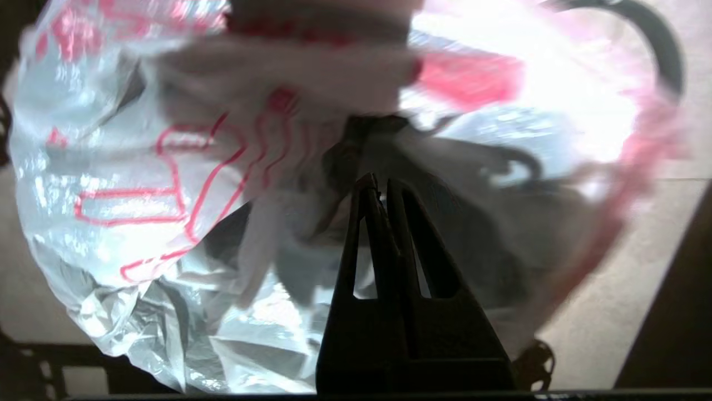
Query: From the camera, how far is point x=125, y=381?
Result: about 503 millimetres
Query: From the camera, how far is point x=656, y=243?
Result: about 494 millimetres
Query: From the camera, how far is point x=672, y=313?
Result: about 549 millimetres
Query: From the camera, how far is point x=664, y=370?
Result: about 604 millimetres
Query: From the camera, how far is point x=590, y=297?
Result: about 533 millimetres
